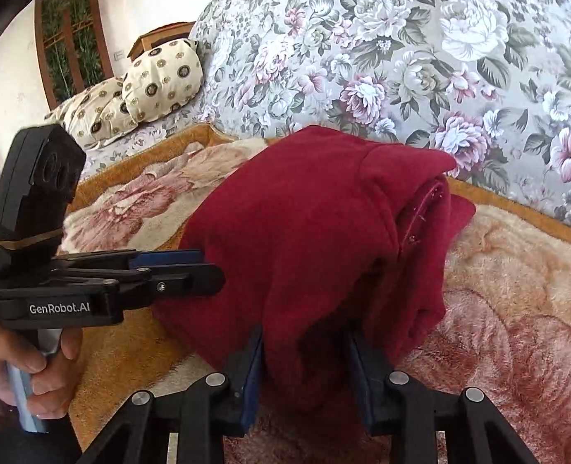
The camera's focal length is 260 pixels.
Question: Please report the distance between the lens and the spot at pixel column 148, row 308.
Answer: The depth is 169 millimeters.

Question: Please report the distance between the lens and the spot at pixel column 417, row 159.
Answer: The depth is 145 millimeters.

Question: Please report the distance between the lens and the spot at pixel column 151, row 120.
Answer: The depth is 561 millimeters.

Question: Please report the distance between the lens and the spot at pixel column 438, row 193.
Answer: The depth is 133 millimeters.

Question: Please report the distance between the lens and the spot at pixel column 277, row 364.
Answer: The depth is 93 millimeters.

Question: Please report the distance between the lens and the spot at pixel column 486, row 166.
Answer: The depth is 234 millimeters.

